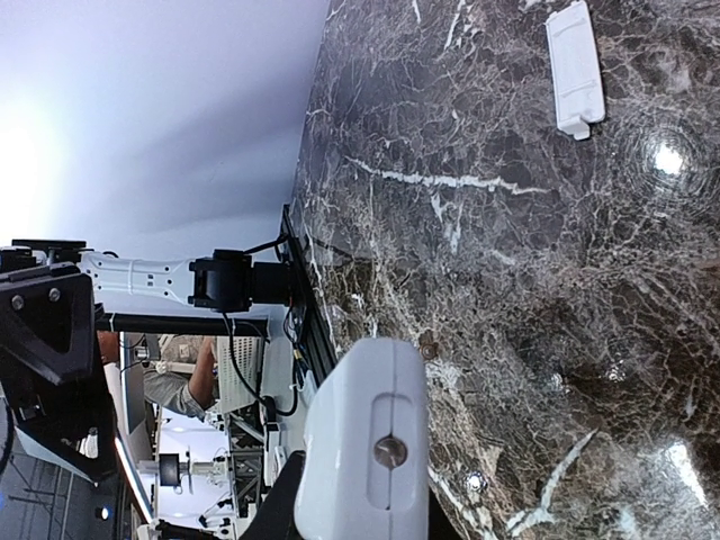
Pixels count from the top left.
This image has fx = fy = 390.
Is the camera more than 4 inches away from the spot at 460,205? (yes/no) Yes.
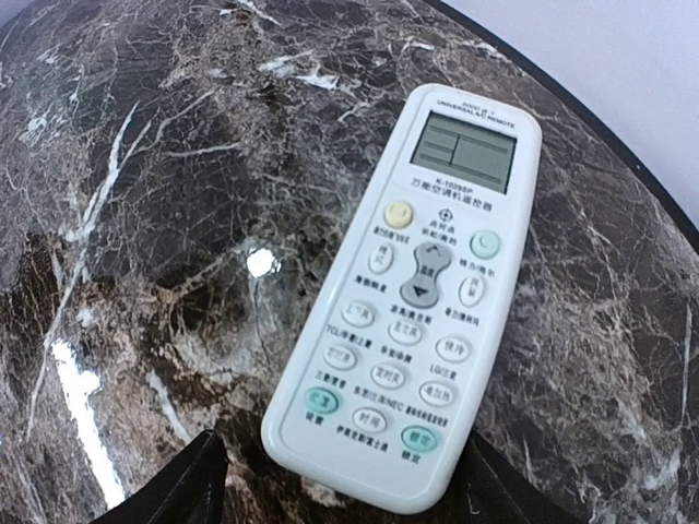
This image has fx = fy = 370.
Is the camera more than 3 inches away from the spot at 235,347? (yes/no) Yes.
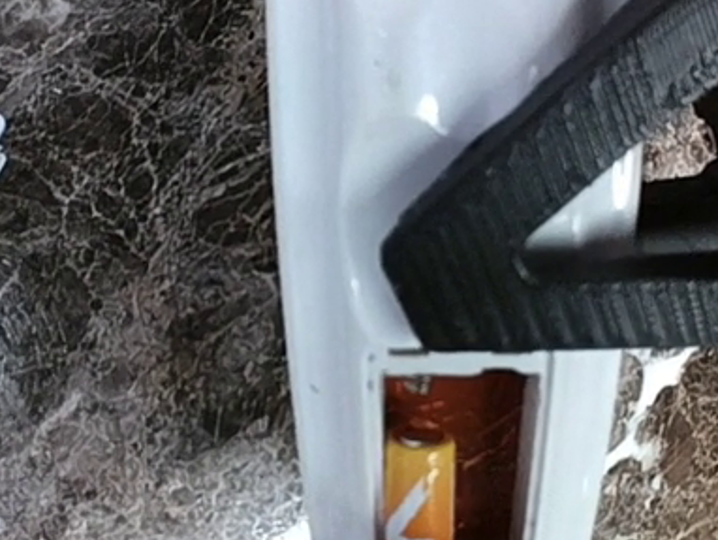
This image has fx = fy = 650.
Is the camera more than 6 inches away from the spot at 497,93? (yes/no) No.
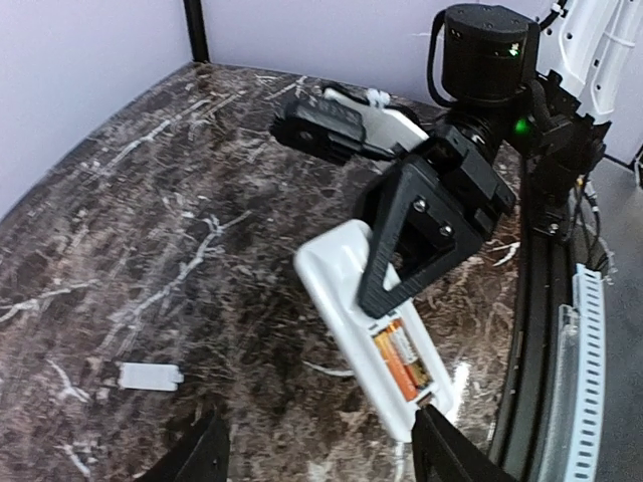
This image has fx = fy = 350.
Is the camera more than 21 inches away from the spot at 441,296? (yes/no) No.
